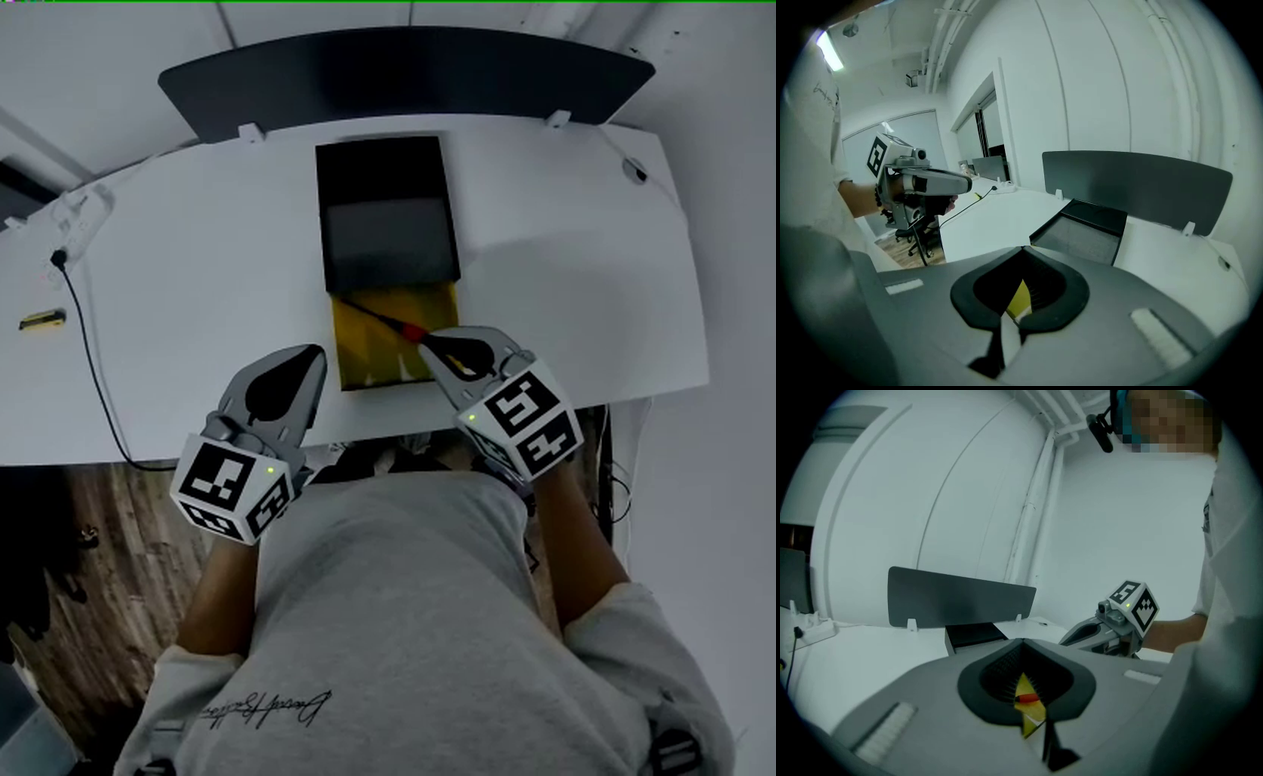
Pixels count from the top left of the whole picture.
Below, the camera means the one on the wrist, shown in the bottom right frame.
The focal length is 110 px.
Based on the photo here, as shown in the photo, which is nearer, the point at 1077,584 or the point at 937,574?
the point at 937,574

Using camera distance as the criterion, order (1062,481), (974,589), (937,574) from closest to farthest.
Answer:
(937,574) → (974,589) → (1062,481)

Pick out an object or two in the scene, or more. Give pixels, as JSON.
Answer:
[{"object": "red handle", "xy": [1028, 698]}]

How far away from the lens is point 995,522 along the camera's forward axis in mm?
627

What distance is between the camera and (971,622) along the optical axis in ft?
1.730

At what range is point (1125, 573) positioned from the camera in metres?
0.611

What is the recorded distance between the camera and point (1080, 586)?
79.6 centimetres

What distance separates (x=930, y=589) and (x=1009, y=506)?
658mm

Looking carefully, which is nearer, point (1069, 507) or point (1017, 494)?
point (1017, 494)

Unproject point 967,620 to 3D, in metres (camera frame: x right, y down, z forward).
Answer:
(-0.263, 0.184, 0.508)

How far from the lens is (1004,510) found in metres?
0.643

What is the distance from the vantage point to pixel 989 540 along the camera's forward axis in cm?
62.8

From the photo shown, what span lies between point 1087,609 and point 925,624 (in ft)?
3.114

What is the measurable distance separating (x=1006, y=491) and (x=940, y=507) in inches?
16.43

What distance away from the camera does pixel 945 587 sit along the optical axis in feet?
1.334

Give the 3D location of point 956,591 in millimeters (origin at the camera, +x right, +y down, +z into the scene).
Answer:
(-274, 35, 443)

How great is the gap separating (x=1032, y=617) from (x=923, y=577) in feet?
2.630

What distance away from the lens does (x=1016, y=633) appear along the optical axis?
60.2 centimetres
